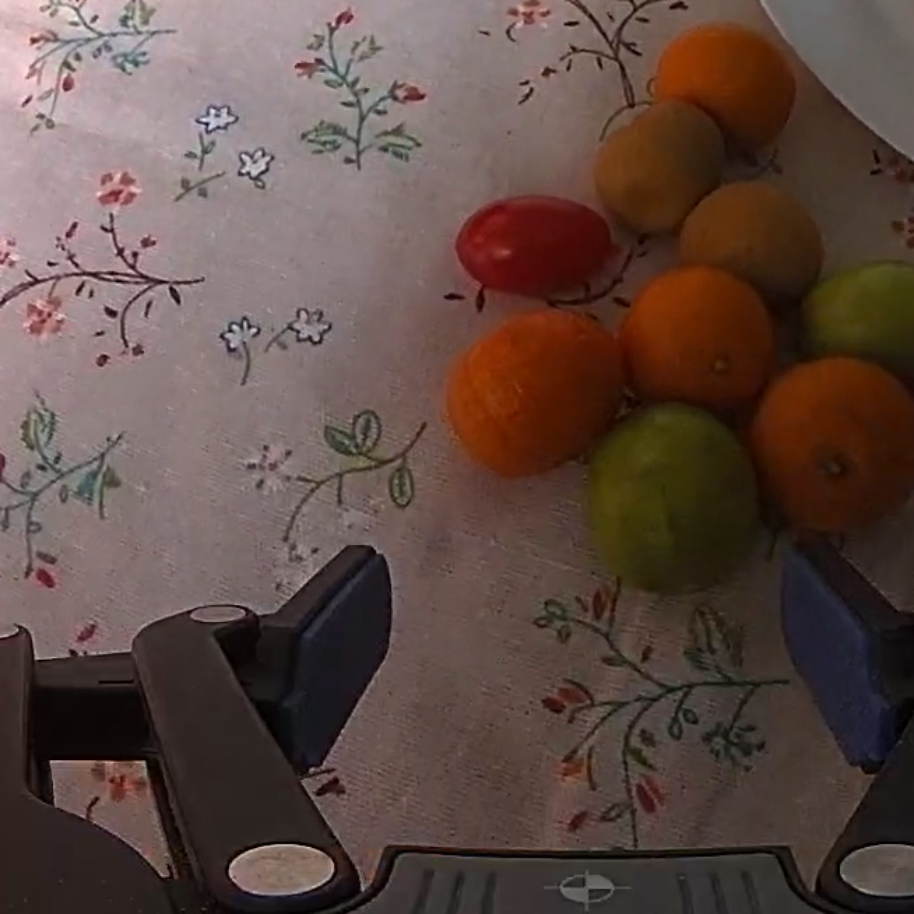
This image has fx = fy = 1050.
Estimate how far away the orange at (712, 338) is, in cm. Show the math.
True span ≈ 2.8 cm
Endpoints: (622, 325), (774, 348)
Apparent span = √((774 − 622)² + (348 − 325)²) = 154 px
Distance from the camera = focal length × true span / apparent span = 1050 × 2.8 / 154 = 19.1 cm
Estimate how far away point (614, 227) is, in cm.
22.5
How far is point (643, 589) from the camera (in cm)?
17.2
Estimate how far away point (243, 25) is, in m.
0.255
